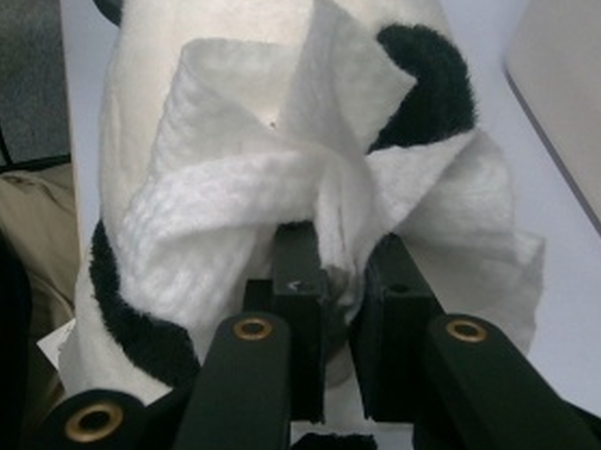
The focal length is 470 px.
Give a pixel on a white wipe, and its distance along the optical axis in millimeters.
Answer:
[302,192], 94 millimeters

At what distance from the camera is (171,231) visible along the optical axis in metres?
0.087

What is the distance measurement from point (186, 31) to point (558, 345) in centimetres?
27.0

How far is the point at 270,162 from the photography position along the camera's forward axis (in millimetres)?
91

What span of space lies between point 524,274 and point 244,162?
0.068 metres

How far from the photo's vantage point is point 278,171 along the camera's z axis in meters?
0.091

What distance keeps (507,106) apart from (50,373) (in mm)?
417

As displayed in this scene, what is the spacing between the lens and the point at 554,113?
32.4 centimetres

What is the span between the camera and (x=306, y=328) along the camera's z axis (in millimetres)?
77

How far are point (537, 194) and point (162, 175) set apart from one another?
0.982 ft

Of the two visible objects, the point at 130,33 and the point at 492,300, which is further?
the point at 130,33

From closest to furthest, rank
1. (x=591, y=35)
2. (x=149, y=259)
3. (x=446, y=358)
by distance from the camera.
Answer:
(x=446, y=358)
(x=149, y=259)
(x=591, y=35)

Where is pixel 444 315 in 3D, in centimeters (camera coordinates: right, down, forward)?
(2.2, 1.4, 7.4)

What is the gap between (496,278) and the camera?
0.356ft

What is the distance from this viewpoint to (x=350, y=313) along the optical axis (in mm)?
92

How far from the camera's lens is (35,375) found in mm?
364

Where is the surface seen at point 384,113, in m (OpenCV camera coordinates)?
(0.017, -0.023, 0.095)

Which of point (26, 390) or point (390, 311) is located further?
point (26, 390)
